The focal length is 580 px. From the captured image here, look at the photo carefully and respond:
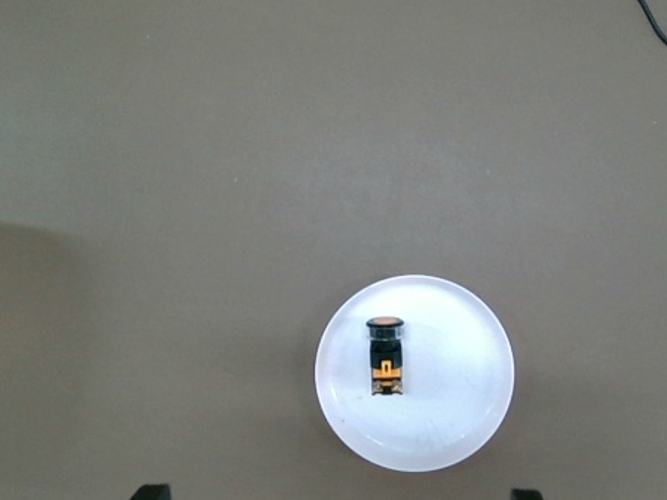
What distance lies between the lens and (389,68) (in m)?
0.550

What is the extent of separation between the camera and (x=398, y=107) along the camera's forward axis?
1.798ft

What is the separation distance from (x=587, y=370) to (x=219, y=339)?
0.354 m

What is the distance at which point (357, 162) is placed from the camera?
552 mm

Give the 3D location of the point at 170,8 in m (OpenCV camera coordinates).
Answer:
(-0.154, -0.230, 0.582)

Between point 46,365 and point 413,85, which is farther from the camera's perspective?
point 46,365

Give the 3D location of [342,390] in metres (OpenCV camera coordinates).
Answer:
(0.009, 0.135, 0.541)

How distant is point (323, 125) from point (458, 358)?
254 mm

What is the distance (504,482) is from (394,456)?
0.109m

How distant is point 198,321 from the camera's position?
22.37 inches

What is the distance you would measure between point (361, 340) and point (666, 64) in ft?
1.250

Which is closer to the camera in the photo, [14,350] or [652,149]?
[652,149]

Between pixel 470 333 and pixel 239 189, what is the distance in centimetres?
25.8

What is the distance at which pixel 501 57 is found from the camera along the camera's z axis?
1.761 feet

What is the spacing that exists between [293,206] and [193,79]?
0.156 metres

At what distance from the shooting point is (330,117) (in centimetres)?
55.7

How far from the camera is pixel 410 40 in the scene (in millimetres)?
549

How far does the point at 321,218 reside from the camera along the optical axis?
0.555m

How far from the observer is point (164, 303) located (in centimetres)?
57.3

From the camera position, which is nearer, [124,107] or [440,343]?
[440,343]

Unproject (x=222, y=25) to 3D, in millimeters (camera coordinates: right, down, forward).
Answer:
(-104, -212, 574)
